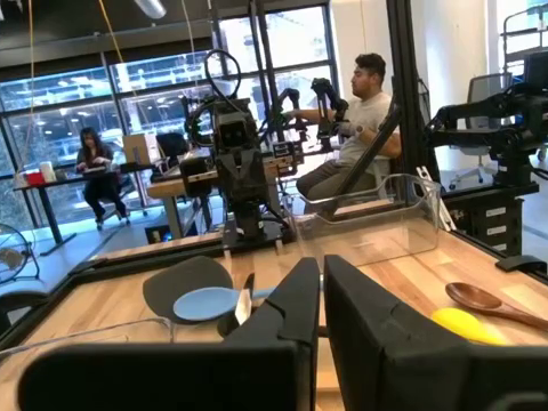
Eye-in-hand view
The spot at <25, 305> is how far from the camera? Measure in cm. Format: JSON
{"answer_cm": 63}

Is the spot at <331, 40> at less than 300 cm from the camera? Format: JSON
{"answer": false}

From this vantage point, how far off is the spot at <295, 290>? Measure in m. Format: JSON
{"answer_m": 0.08}

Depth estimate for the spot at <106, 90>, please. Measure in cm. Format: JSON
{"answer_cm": 411}

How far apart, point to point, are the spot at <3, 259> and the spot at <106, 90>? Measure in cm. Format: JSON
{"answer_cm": 198}

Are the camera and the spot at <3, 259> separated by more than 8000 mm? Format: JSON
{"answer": false}

